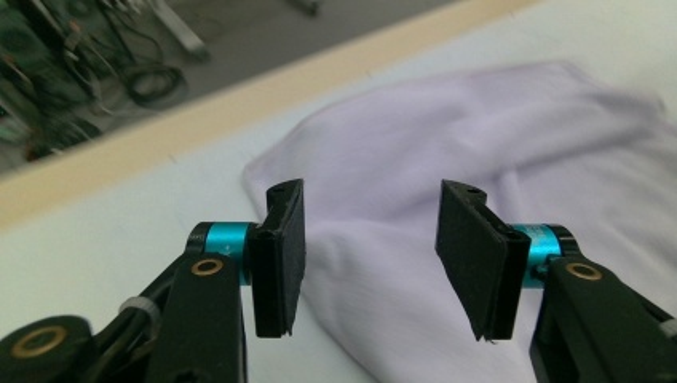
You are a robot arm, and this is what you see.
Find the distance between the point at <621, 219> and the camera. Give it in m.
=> 0.250m.
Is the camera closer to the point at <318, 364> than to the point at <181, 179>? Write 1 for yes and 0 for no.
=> 1
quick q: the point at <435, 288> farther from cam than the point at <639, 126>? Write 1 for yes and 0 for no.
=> 0
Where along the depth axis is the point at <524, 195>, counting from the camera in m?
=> 0.262m.
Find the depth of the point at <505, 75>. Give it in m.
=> 0.342m.
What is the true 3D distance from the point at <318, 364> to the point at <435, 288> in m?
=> 0.087m.
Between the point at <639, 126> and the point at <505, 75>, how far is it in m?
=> 0.121m.
